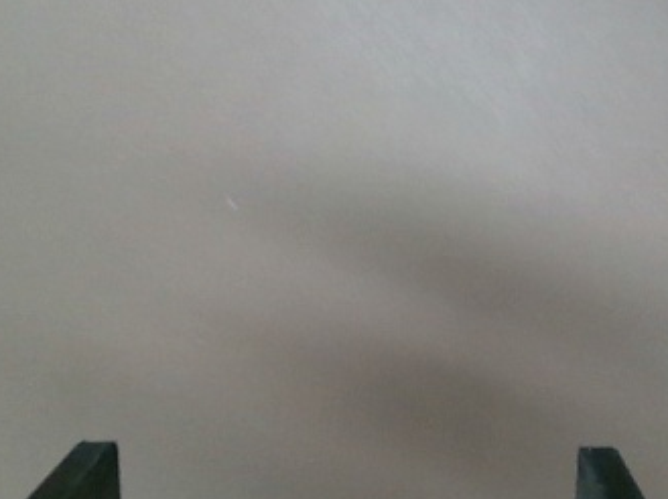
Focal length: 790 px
Operator: How far away does the spot at <240, 252> sit from the point where this was shot? [cm] Just the number.
Robot: 42.2
Operator: How far away does the spot at <236, 384> sit from the point where this was shot? [cm] Just the number.
Robot: 43.4
Operator: How far away does the spot at <585, 457> sit from the point where this was shot? [cm] Just the number.
Robot: 14.3
Operator: How far away does the spot at <431, 355> sit from the point where this was shot? [cm] Just the number.
Robot: 41.3
Operator: How far away does the spot at <13, 143> sit from the point where this was shot? [cm] Just the number.
Robot: 43.3
Operator: How far away does the spot at <516, 59> sit from the point where this was shot? [cm] Just the number.
Robot: 37.9
Operator: I want to know how far the spot at <236, 384> is from the spot at <3, 392>. [cm] Just the number.
Robot: 13.3
